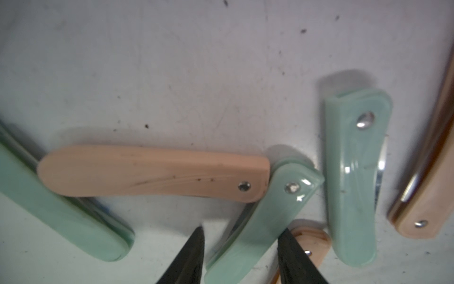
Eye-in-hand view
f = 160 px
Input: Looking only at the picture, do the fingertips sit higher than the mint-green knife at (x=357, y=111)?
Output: no
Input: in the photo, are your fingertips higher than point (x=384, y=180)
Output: no
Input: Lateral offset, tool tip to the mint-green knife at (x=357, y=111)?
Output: right: 4.5 centimeters
